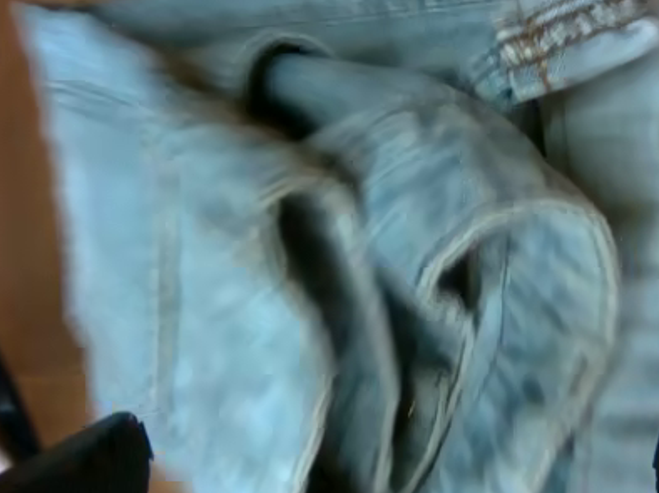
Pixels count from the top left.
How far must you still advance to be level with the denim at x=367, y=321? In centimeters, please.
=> ~5.8 cm.
